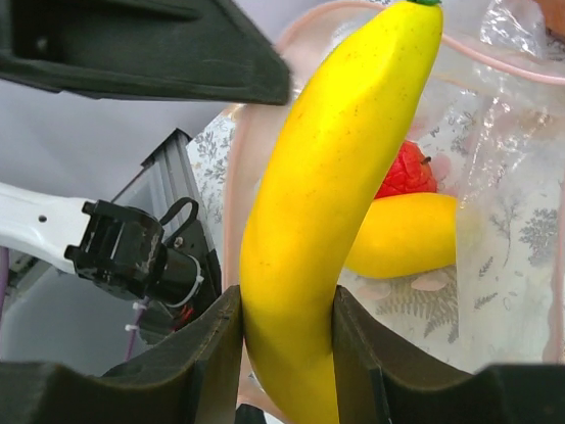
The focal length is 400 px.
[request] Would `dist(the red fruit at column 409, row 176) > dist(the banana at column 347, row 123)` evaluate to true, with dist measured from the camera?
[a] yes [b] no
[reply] [a]
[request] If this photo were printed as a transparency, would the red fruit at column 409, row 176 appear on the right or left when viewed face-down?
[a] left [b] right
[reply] [a]
